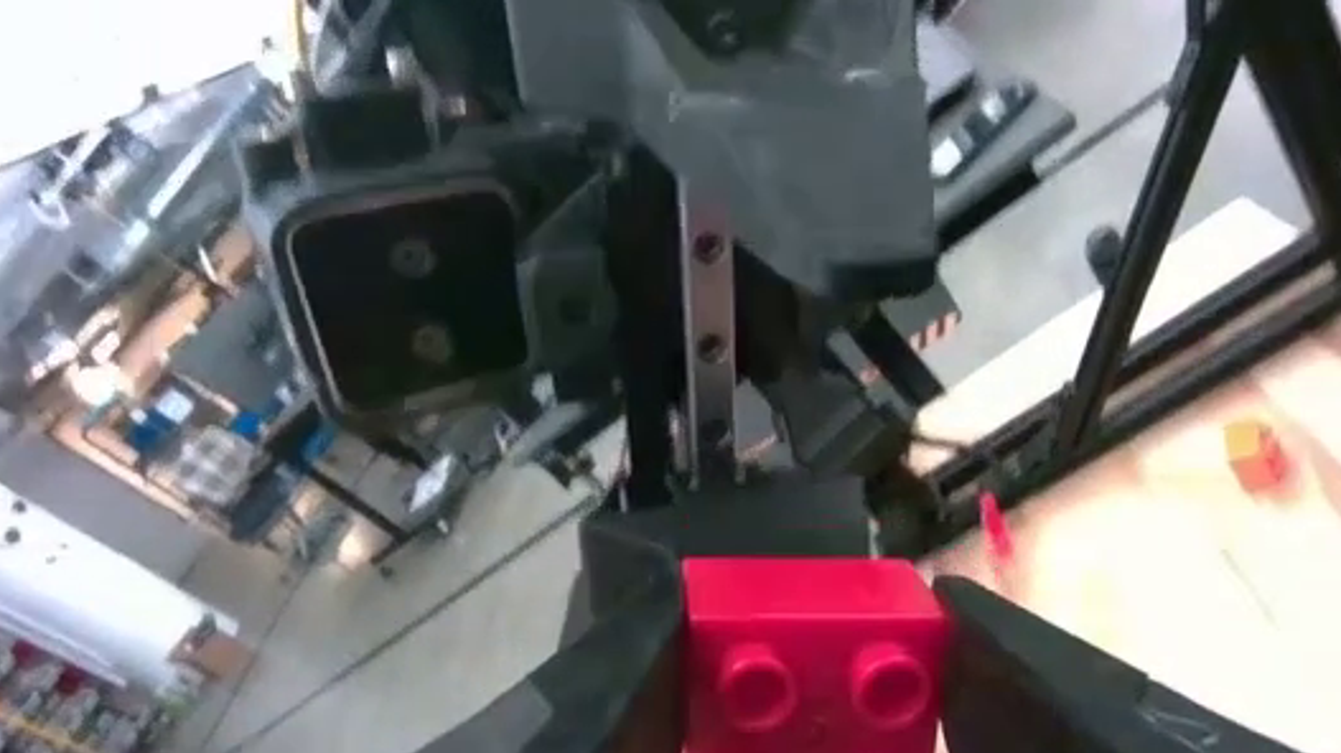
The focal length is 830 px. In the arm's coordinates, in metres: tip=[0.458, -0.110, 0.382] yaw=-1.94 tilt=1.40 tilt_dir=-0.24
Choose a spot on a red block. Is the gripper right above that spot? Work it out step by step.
Red block: pixel (805, 700)
Spot straight below the gripper: (813, 610)
Error right in the picture ≈ -0.001 m
Error up in the picture ≈ -0.017 m
Picture right, in the arm's axes = (cos(yaw), sin(yaw)) = (cos(-1.94), sin(-1.94)) = (-0.361, -0.933)
Picture up, in the arm's axes = (-sin(yaw), cos(yaw)) = (0.933, -0.361)
Move = error right · picture right + error up · picture up = -0.001 · (-0.361, -0.933) + (-0.017) · (0.933, -0.361) = (-0.016, 0.007) m
Target = tip + move = (0.458, -0.110) + (-0.016, 0.007) = (0.442, -0.103) m
Distance to move = √((-0.016)² + 0.007²) = 0.017 m
Lined up (within 0.02 m)? 0.017 < 0.02, so yes
